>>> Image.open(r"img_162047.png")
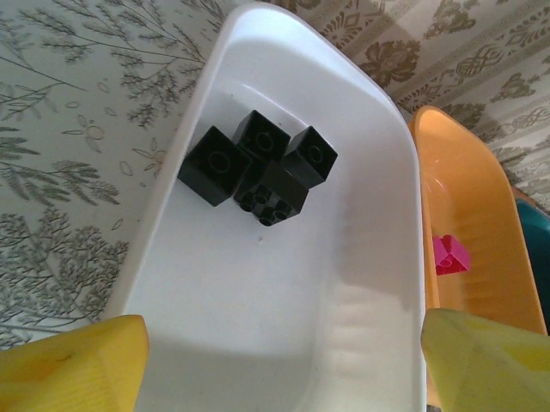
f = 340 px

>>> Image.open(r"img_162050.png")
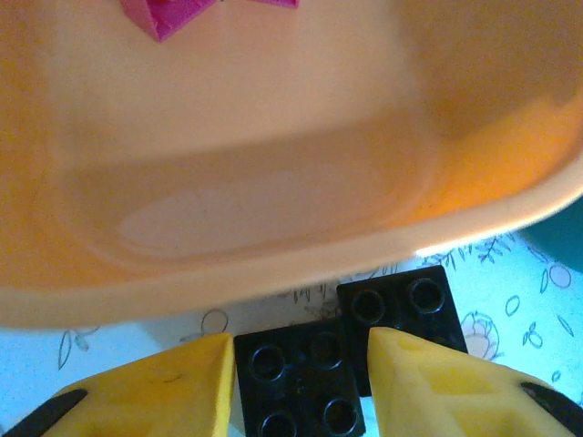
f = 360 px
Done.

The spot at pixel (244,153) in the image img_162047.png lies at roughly 19.9 centimeters from the camera.
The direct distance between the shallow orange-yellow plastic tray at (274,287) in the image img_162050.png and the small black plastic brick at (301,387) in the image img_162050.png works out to 5.2 centimeters.
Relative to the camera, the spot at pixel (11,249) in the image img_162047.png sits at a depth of 14.2 centimeters.
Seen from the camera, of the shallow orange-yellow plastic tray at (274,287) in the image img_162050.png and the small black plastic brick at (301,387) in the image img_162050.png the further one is the small black plastic brick.
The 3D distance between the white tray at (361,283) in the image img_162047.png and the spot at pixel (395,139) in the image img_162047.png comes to 11.1 centimeters.
